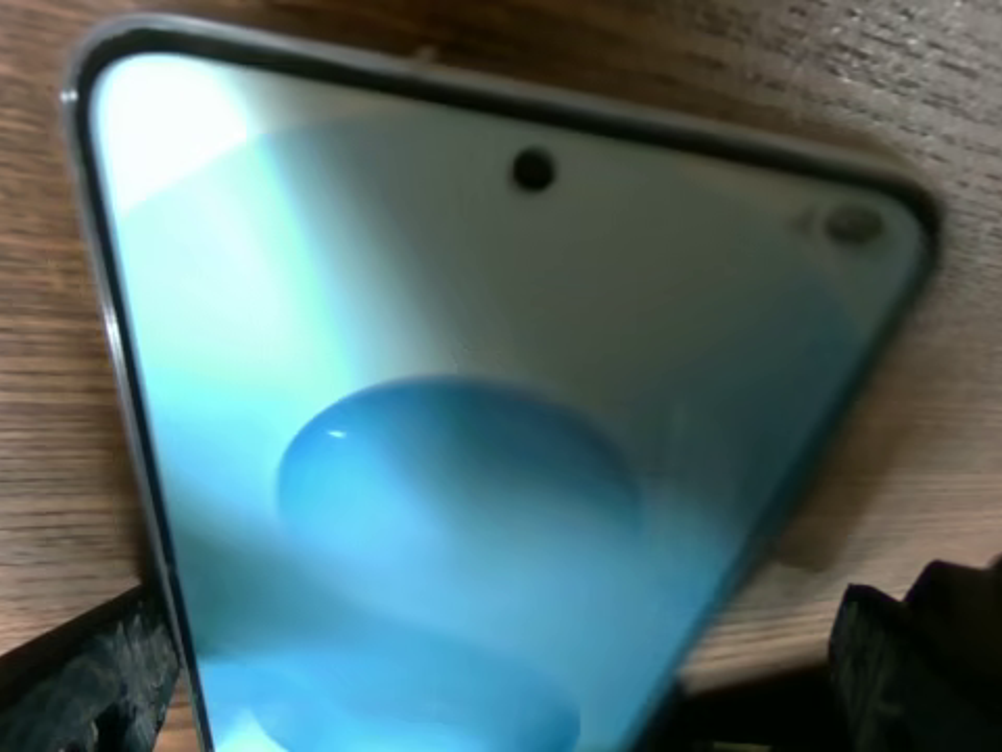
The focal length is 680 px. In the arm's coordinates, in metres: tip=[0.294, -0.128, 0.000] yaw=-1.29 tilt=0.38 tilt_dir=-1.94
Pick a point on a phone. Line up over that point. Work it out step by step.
Phone: at (502, 306)
Where the gripper would land: (482, 542)
Offset right in the image ≈ 0.004 m
Offset up in the image ≈ 0.042 m
Image right, in the arm's axes = (cos(yaw), sin(yaw)) = (cos(-1.29), sin(-1.29)) = (0.277, -0.961)
Image up, in the arm's axes = (-sin(yaw), cos(yaw)) = (0.961, 0.277)
Move = offset right × image right + offset up × image up = 0.004 × (0.277, -0.961) + 0.042 × (0.961, 0.277) = (0.041, 0.008) m
Target = tip + move = (0.294, -0.128) + (0.041, 0.008) = (0.335, -0.120) m
Length of the move = √(0.041² + 0.008²) = 0.042 m
Lined up to begin with (within 0.02 m)? 0.042 ≥ 0.02, so no
